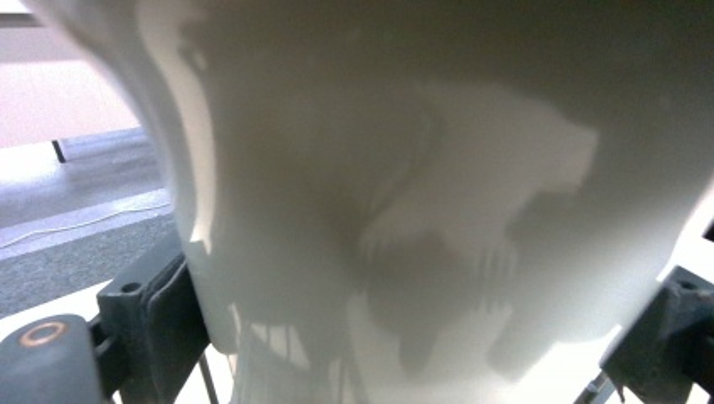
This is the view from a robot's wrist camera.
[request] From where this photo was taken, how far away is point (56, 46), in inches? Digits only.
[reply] 42.2
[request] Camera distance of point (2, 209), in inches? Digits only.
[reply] 53.7
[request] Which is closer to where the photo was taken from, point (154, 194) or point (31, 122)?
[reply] point (31, 122)
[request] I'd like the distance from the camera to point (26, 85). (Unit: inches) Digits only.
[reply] 42.1
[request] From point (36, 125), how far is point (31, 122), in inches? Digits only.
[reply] 0.6
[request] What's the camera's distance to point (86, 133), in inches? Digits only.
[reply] 47.8
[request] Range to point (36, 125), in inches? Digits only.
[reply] 44.3
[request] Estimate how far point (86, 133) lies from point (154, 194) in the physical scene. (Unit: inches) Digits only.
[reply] 15.0
